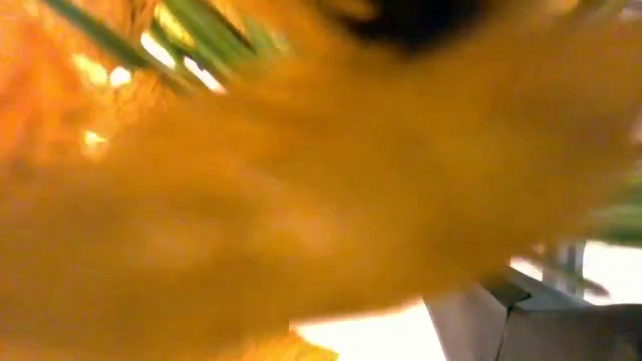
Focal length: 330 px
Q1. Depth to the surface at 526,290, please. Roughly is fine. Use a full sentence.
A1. The camera is separated from the surface at 526,290 by 6 centimeters.

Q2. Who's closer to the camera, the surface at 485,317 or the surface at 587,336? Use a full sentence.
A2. Looking at the surface at 485,317 and the surface at 587,336, the camera sits closer to the surface at 587,336.

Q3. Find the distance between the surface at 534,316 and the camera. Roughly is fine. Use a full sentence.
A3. The distance between the lens and the surface at 534,316 is 5 centimeters.

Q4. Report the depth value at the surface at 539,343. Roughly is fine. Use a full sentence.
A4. From the viewpoint of this photo, the surface at 539,343 is 5 centimeters away.

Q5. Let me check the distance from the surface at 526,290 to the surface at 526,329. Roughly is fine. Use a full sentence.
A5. The 3D distance between the surface at 526,290 and the surface at 526,329 comes to 1 centimeter.

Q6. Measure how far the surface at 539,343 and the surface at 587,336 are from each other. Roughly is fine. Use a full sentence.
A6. Measured in 3D, the distance from the surface at 539,343 to the surface at 587,336 is 1 centimeter.

